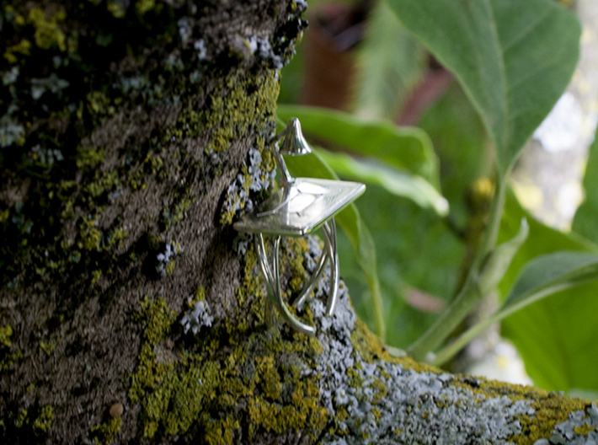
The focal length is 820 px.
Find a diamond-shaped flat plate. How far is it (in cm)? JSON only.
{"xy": [301, 206], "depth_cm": 16.1}
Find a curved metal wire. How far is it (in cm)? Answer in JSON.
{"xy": [276, 287], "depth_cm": 16.3}
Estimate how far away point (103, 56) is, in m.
0.14
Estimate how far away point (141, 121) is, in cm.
14.6
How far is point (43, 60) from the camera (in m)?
0.14
